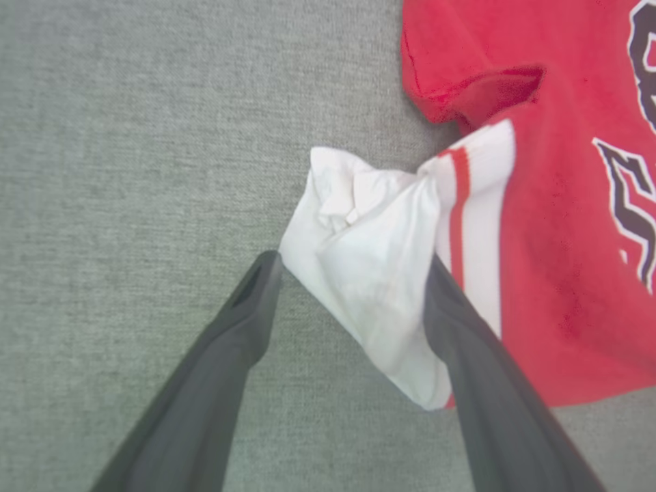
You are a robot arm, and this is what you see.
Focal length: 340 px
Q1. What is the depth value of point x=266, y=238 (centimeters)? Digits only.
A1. 11.9

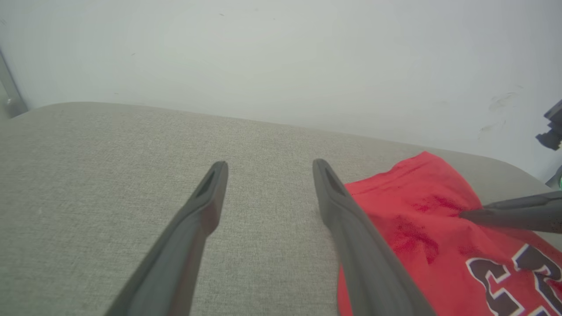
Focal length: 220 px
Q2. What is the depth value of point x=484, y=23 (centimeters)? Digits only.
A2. 51.0

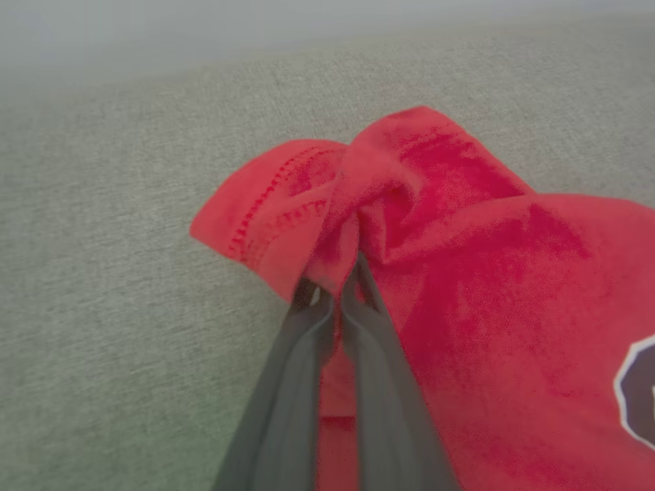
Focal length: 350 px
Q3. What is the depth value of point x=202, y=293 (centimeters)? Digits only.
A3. 14.4

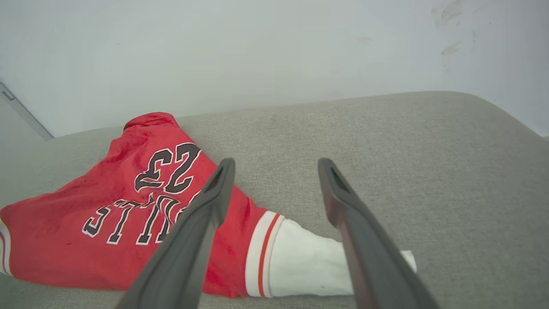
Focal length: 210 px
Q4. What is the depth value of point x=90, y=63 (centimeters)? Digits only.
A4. 60.8

